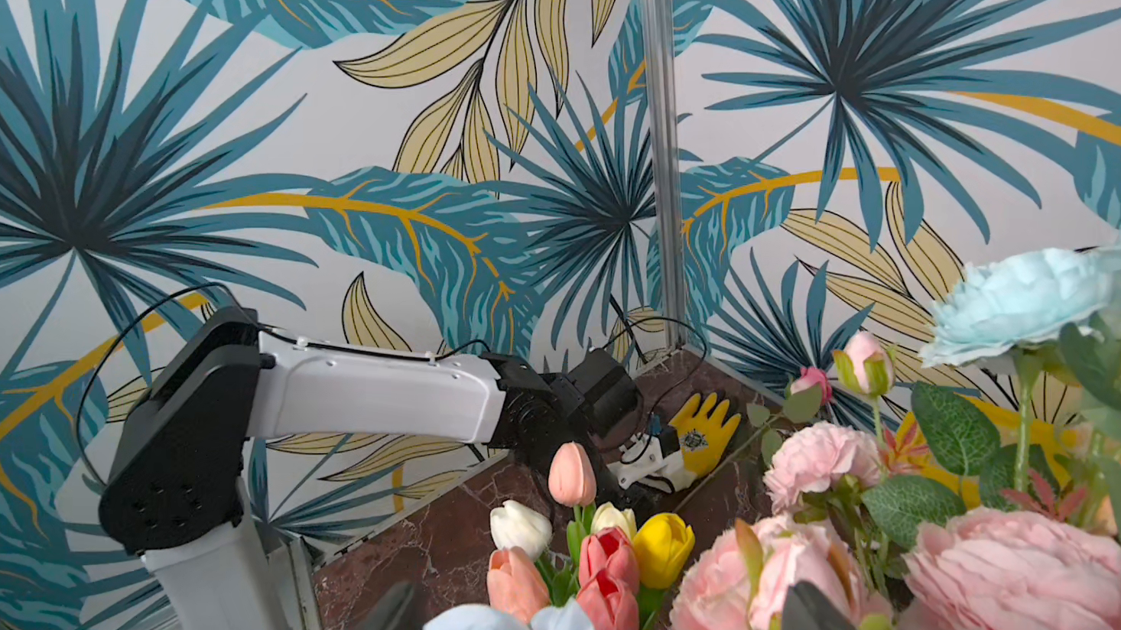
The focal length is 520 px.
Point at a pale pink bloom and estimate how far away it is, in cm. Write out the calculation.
Pixel: (827, 452)
Opposite edges: (764, 477), (875, 445)
Apparent span = √((875 - 764)² + (477 - 445)²) = 116 px
Real span ≈ 6.3 cm
Distance = focal length × real span / apparent span = 520 × 6.3 / 116 = 28.2 cm
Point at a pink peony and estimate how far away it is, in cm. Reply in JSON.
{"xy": [1031, 602], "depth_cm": 16.4}
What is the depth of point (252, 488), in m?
0.701
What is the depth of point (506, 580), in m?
0.306
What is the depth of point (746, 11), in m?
0.699
